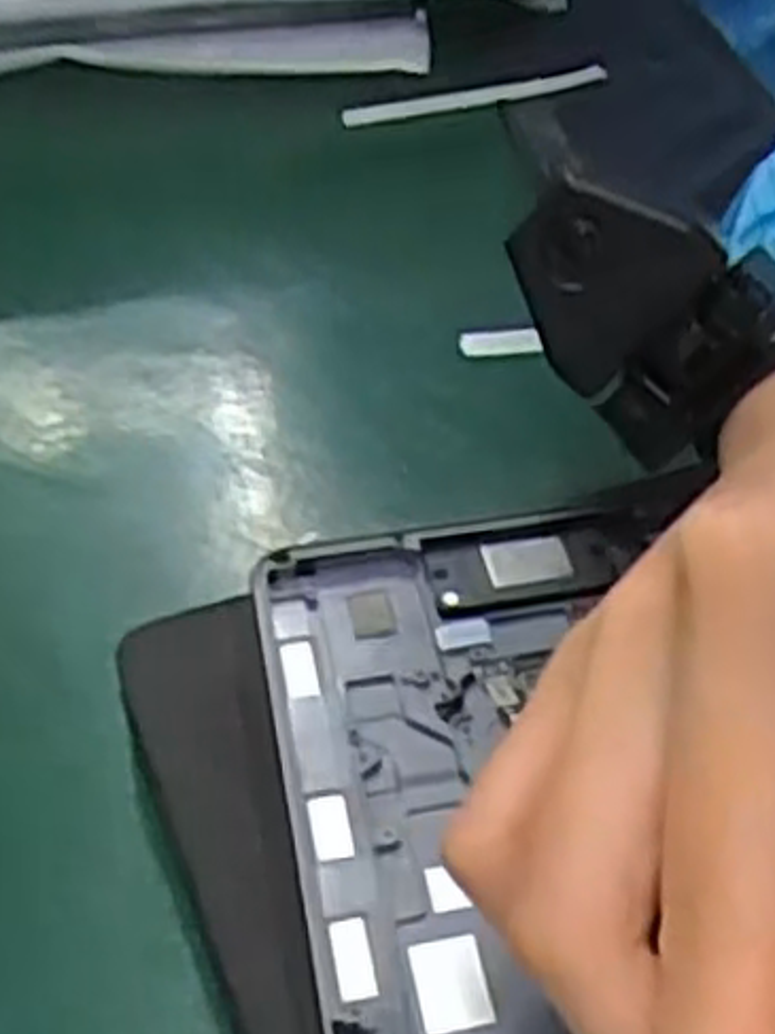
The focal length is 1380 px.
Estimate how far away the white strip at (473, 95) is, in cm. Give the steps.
Endpoints: (341, 122), (607, 73)
Actual span: about 9.3 cm
Span in pixels = sqrt((607 - 341)^2 + (122 - 73)^2) = 270 px
Depth = focal length * actual span / span in pixels = 1380 * 9.3 / 270 = 47.5 cm
